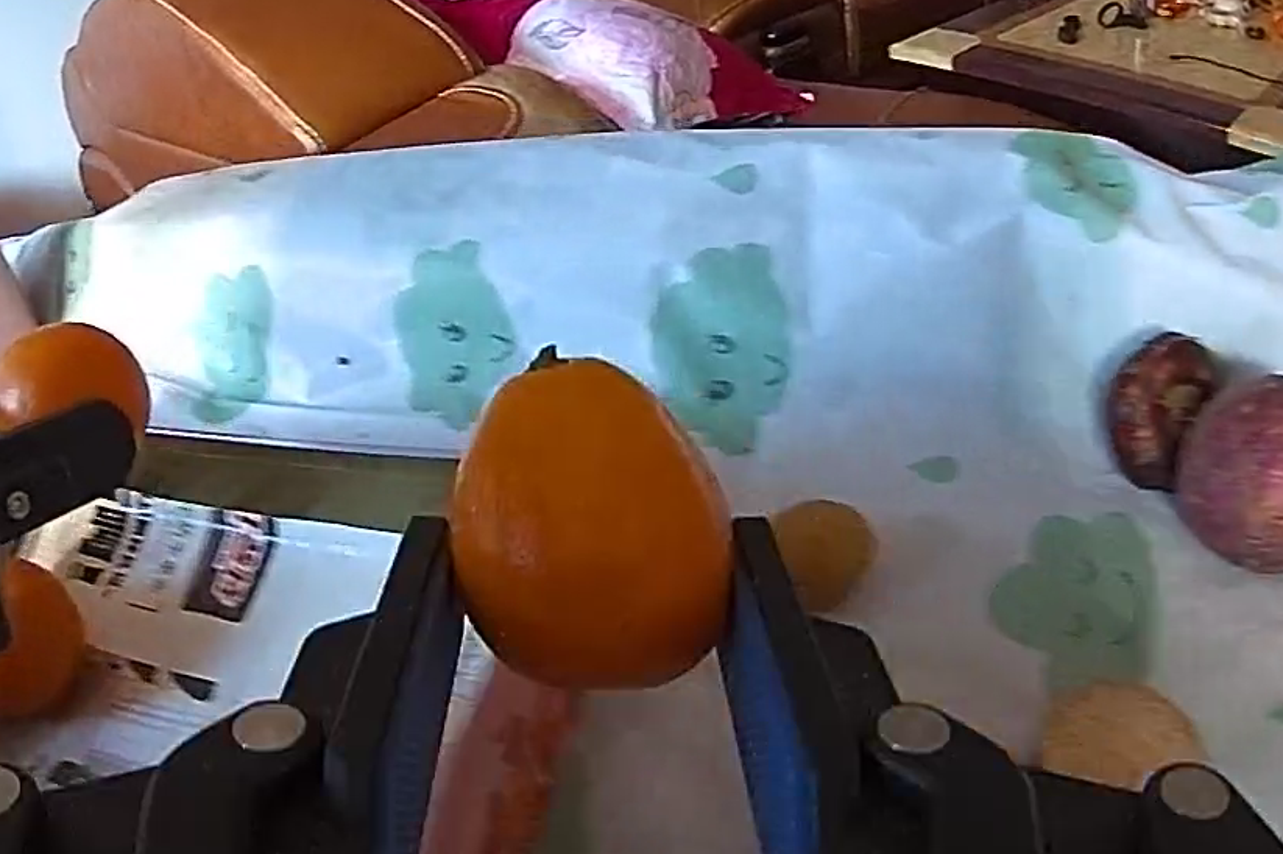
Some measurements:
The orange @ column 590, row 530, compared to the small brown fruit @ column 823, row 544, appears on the left side in the image.
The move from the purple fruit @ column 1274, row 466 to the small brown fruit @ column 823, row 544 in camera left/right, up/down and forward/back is 10 centimeters left, 2 centimeters down and 4 centimeters forward.
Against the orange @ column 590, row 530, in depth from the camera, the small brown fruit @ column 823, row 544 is farther.
